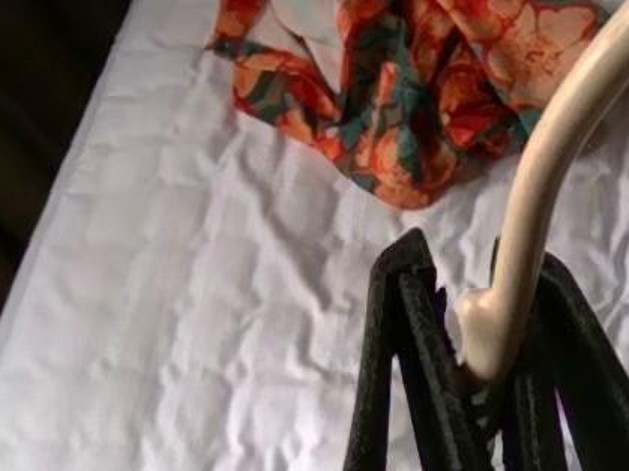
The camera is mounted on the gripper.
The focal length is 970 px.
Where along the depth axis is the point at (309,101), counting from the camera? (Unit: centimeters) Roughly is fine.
92 centimetres
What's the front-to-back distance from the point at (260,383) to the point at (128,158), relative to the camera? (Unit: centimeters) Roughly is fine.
22 centimetres
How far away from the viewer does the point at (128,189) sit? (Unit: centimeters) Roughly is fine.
98 centimetres
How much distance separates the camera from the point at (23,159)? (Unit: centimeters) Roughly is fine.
172 centimetres
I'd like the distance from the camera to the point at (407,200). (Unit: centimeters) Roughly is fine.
84 centimetres
